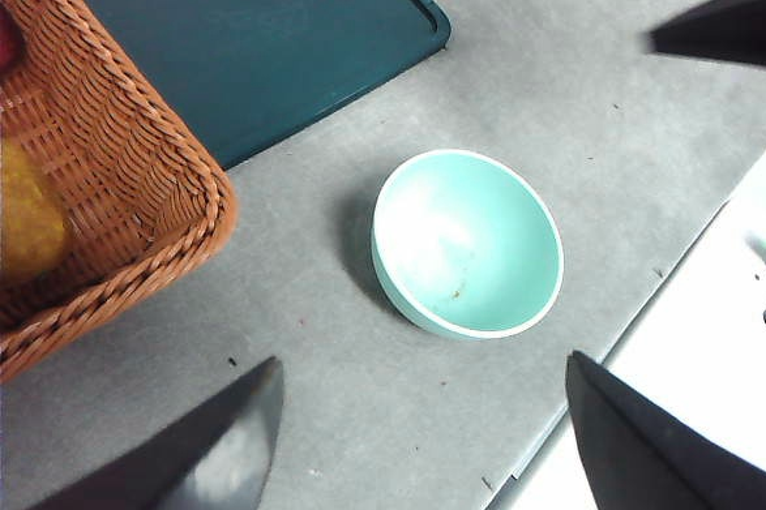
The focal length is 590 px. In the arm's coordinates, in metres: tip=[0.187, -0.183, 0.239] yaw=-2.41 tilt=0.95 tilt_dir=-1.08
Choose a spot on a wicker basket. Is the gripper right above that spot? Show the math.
Wicker basket: pixel (149, 201)
Where the gripper would land: (297, 506)
Gap right in the picture: about -0.098 m
Gap up in the picture: about 0.141 m
Picture right, in the arm's axes = (cos(yaw), sin(yaw)) = (cos(-2.41), sin(-2.41)) = (-0.744, -0.668)
Picture up, in the arm's axes = (-sin(yaw), cos(yaw)) = (0.668, -0.744)
Move = gap right * picture right + gap up * picture up = -0.098 * (-0.744, -0.668) + 0.141 * (0.668, -0.744) = (0.167, -0.039) m
Goal = tip + move = (0.187, -0.183) + (0.167, -0.039) = (0.354, -0.222) m
Distance to move = sqrt(0.167^2 + (-0.039)^2) = 0.171 m
Lined up (within 0.02 m)? 0.171 >= 0.02, so no
